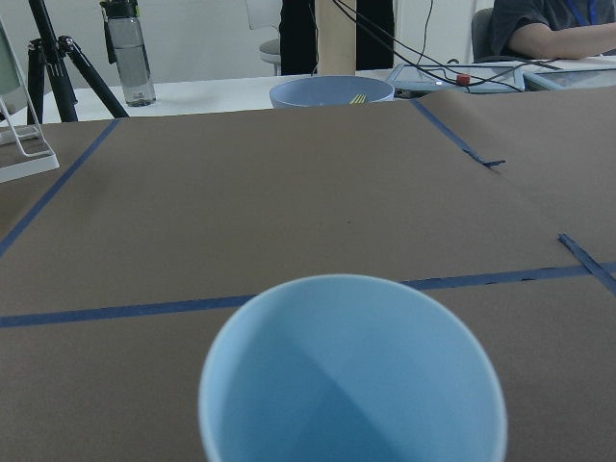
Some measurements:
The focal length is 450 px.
real distance the spot at (483,320) to the spot at (279,312) ... 144 millimetres.
sensor-to-spot at (483,320) distance ... 249 millimetres.
dist the spot at (424,240) to the spot at (526,300) ... 81 millimetres.
distance from camera to the spot at (324,51) ... 1123 millimetres.
farther from camera (the spot at (234,103) vs the spot at (279,312)) ... The spot at (234,103).
depth of the spot at (424,240) ... 321 millimetres.
